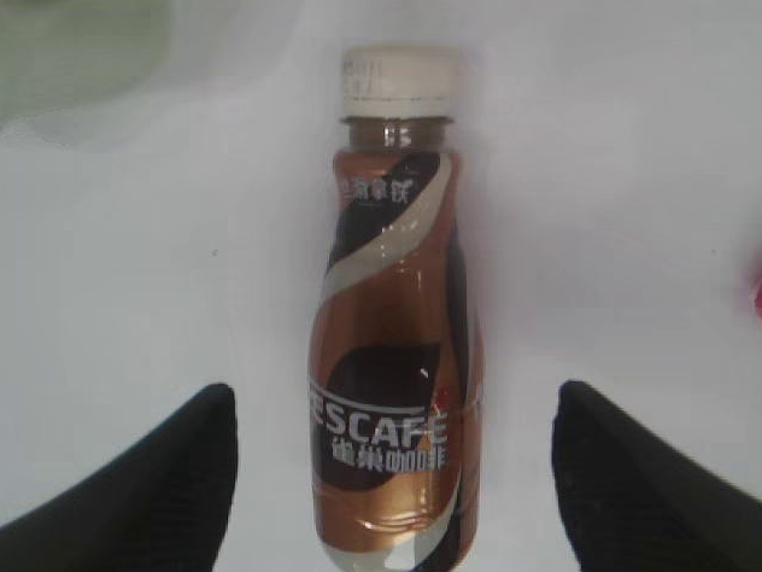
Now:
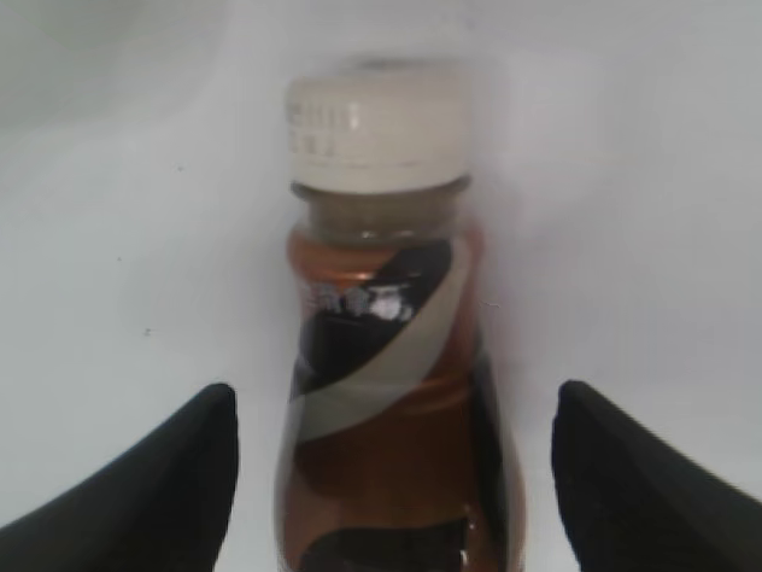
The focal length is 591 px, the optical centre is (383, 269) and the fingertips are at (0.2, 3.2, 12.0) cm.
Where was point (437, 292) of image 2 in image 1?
[428, 186]
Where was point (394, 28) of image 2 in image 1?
[411, 26]
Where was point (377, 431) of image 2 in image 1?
[385, 279]
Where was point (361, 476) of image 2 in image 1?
[371, 310]
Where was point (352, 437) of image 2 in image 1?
[368, 284]
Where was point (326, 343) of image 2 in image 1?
[355, 222]
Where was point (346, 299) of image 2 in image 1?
[372, 188]
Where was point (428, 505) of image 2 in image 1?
[415, 330]
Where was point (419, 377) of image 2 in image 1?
[415, 244]
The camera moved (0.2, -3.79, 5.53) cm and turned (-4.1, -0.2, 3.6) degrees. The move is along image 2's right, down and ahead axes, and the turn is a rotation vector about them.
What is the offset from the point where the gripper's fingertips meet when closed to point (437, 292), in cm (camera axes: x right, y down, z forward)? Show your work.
Match in image 1: (428, 186)
Lens distortion: small
With the camera's turn undone = (428, 186) rotated by (4.1, 0.2, -3.6) degrees = (424, 140)
Disparity in y = 140 − 292 = -152 px
Pixels from centre = 140 − 269 = -129 px
Depth = (focal length × move down − pixels from centre × move ahead) ÷ disparity = (591 × (-3.79) − (-129) × 5.53) ÷ (-152) = (-2239.89 − (-713.37)) ÷ (-152) = -1526.52 ÷ (-152) = 10.0 cm
Right of the camera = (x − centre x) × depth ÷ focal length = (437 − 383) × 10.0 ÷ 591 = 0.9 cm
Down from the camera = (y − centre y) × depth ÷ focal length = (292 − 269) × 10.0 ÷ 591 = 0.4 cm
Offset = (right, down, depth) − fingertips = (0.9, 0.4, 10.0) − (0.2, 3.2, 12.0) = (0.7, -2.8, -2.0) cm
Is that point where the fingertips would close? no
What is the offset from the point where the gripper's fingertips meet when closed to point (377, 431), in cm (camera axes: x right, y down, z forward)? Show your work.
Match in image 1: (385, 279)
Lens distortion: small
With the camera's turn undone = (385, 279) rotated by (4.1, 0.2, -3.6) degrees = (386, 236)
Disparity in y = 236 − 431 = -195 px
Pixels from centre = 236 − 269 = -33 px
Depth = (focal length × move down − pixels from centre × move ahead) ÷ disparity = (591 × (-3.79) − (-33) × 5.53) ÷ (-195) = (-2239.89 − (-182.49)) ÷ (-195) = -2057.4 ÷ (-195) = 10.6 cm
Right of the camera = (x − centre x) × depth ÷ focal length = (377 − 383) × 10.6 ÷ 591 = -0.1 cm
Down from the camera = (y − centre y) × depth ÷ focal length = (431 − 269) × 10.6 ÷ 591 = 2.9 cm
Offset = (right, down, depth) − fingertips = (-0.1, 2.9, 10.6) − (0.2, 3.2, 12.0) = (-0.3, -0.3, -1.4) cm
Is that point where the fingertips would close? yes
